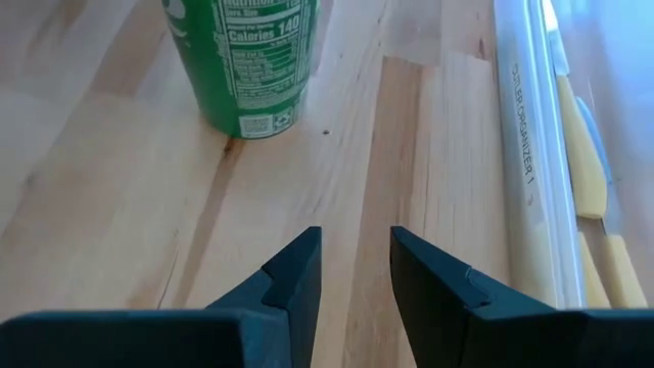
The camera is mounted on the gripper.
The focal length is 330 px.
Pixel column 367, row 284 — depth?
Pixel column 367, row 284 sits 17.8 cm from the camera.
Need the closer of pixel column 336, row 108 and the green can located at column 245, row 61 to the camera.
Pixel column 336, row 108 and the green can located at column 245, row 61 differ in depth, and the closer of them is the green can located at column 245, row 61.
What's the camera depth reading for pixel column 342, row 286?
From where the picture was taken, pixel column 342, row 286 is about 17.6 cm away.
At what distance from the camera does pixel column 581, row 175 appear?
Pixel column 581, row 175 appears at a camera distance of 21.1 cm.
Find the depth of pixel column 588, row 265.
In camera coordinates, pixel column 588, row 265 has a depth of 19.2 cm.
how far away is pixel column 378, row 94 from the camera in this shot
Looking through the camera, pixel column 378, row 94 is about 22.7 cm away.
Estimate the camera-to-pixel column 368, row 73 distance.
Pixel column 368, row 73 lies at roughly 23.3 cm from the camera.
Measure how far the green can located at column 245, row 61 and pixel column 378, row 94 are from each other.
The direct distance between the green can located at column 245, row 61 and pixel column 378, row 94 works out to 11.7 cm.
